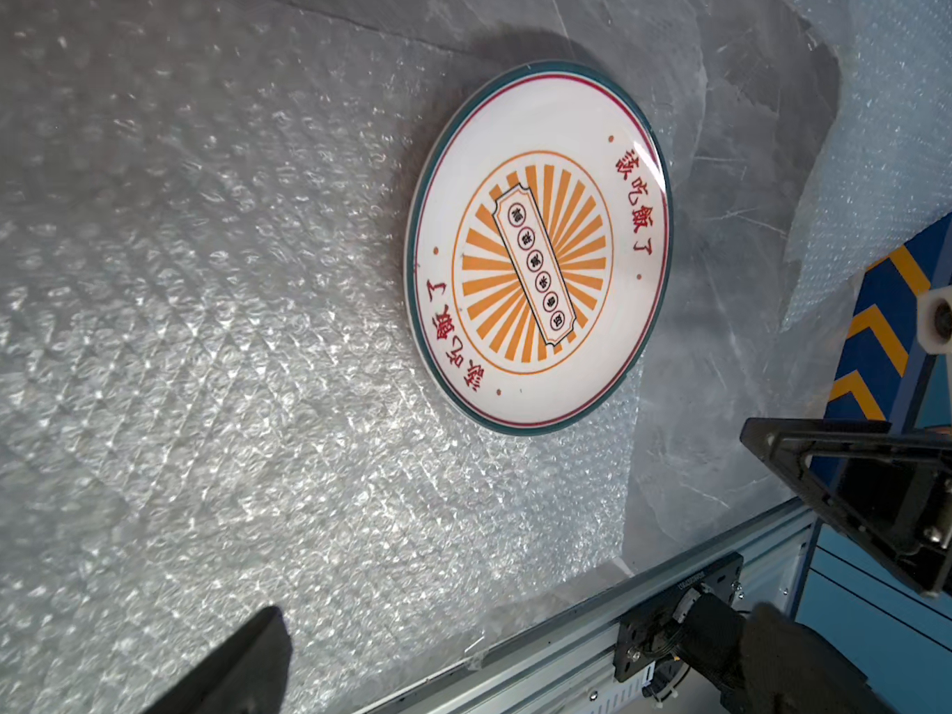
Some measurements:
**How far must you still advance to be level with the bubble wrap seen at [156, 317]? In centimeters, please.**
Around 9.7 cm forward.

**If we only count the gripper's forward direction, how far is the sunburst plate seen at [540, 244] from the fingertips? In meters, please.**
That'd be 0.199 m.

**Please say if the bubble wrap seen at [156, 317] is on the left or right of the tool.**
Looks like left.

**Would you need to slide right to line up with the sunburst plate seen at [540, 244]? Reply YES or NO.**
YES.

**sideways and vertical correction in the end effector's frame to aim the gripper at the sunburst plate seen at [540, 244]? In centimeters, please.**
It's 1.1 cm right and 2.7 cm up.

